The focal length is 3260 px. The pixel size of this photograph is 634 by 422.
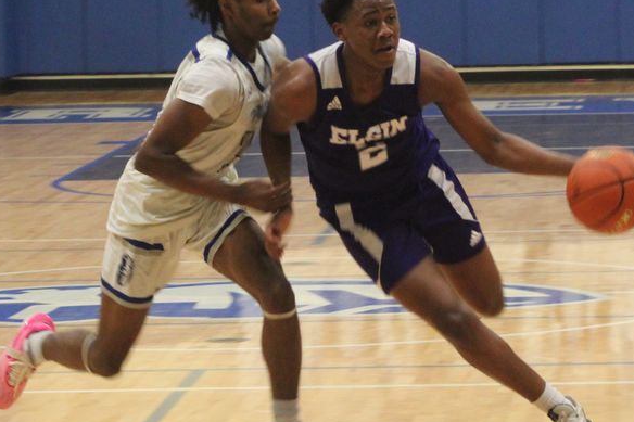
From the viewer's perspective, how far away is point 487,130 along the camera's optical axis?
9187 millimetres

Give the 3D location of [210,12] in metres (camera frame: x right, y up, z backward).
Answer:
(-0.31, 0.57, -9.33)

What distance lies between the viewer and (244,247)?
9169 millimetres

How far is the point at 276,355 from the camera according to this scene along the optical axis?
9.18 m

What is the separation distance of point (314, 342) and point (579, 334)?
0.98m

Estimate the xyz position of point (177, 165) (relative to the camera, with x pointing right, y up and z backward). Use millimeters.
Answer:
(-378, 124, -8852)

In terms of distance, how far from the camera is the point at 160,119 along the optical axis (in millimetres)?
8912

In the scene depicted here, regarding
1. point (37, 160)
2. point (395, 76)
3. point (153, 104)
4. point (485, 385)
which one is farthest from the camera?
point (153, 104)

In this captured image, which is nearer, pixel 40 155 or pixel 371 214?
pixel 371 214

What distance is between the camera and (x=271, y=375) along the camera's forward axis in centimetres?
925

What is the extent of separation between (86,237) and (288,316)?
7888mm

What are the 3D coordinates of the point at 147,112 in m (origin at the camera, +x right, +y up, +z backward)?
(-1.48, 0.86, -28.56)

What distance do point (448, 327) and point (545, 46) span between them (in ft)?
75.4

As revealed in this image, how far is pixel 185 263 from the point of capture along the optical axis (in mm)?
15714

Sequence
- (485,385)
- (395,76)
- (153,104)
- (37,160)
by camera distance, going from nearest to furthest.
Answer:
(395,76) → (485,385) → (37,160) → (153,104)

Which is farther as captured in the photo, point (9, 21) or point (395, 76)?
point (9, 21)

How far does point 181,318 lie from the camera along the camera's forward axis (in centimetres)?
1316

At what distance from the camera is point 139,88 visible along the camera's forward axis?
32.6 meters

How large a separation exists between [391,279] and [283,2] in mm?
22908

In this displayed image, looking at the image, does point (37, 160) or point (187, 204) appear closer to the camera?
point (187, 204)

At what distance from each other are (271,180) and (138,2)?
76.6 feet

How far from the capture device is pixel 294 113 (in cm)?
910

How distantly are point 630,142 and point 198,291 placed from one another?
906cm
